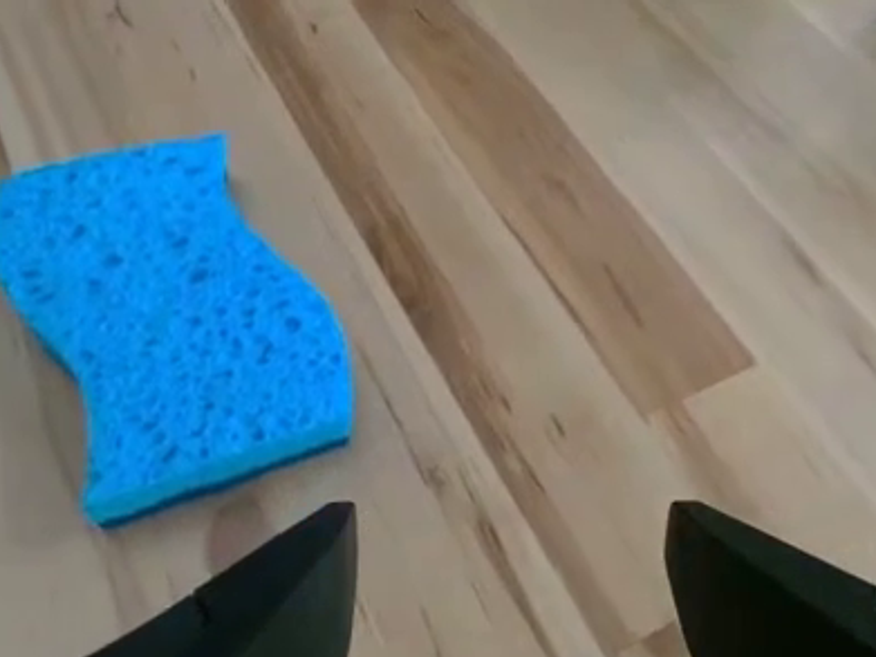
Input: What planar nudge makes the fingers point straight at the bright-blue sponge?
1: 7.8 centimetres to the right / 0.9 centimetres up
2: 7.8 centimetres to the left / 0.9 centimetres up
Output: 2
Input: What's the along-axis gap between the gripper tips and the bright-blue sponge?
1: 8.1 centimetres
2: 14.0 centimetres
Output: 1
